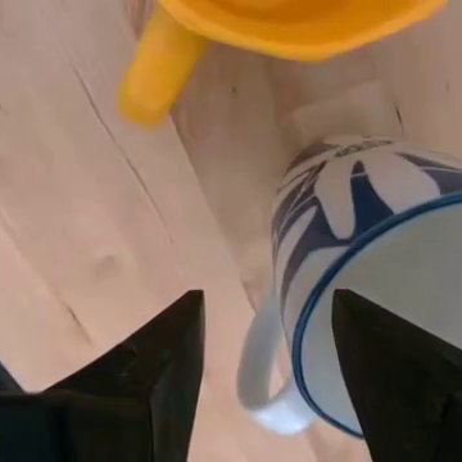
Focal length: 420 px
Along the approach vector, what's the offset from the TCP to the yellow mug located at [293, 30]? Roughly is fine.
1 cm.
I need the offset from my fingertips to the handle located at [170, 46] along my own left/right, up/down and forward/back axes.
1: left 3 cm; down 6 cm; forward 1 cm
2: right 3 cm; up 6 cm; forward 1 cm
3: left 3 cm; up 6 cm; forward 1 cm
4: right 3 cm; down 6 cm; forward 1 cm
3
To line the tool tip up with the yellow mug located at [293, 30], do you move up or down in the image?
1: down
2: up
2
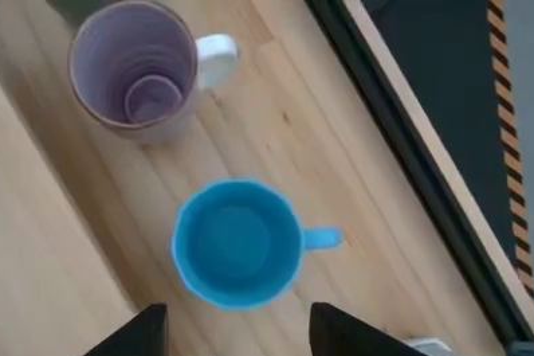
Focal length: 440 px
Along the approach vector, what's the offset from the TCP to the ribbed lavender mug located at [142, 67]?
1: 29 cm
2: 41 cm
1
To line the tool tip up with the ribbed lavender mug located at [142, 67], do you move up or down in the image?
1: up
2: down
1
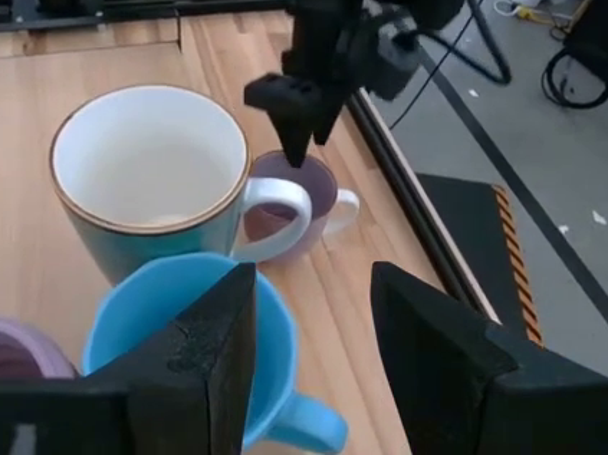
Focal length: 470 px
Along the approach vector, what's the offset from the TCP to the handle located at [309, 427]?
1: 4 cm
2: 5 cm
2
To line the tool tip up with the handle located at [309, 427], do you move up or down in the image?
1: down
2: up
1
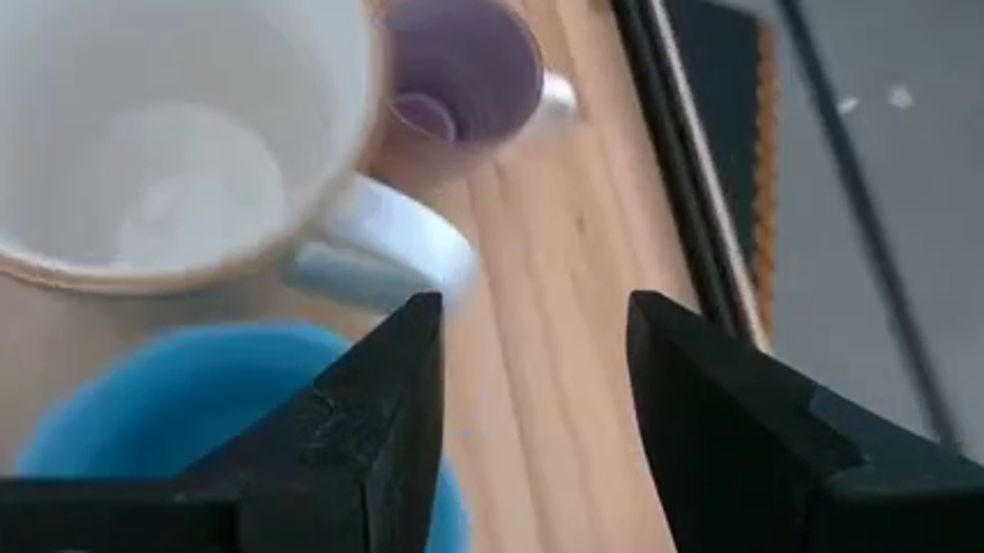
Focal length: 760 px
Along the approach vector, what's the offset from the TCP to the blue mug located at [210, 374]?
1: 5 cm
2: 3 cm
1
To line the tool tip up with the blue mug located at [210, 374], do you move up or down in the image?
1: up
2: down
2
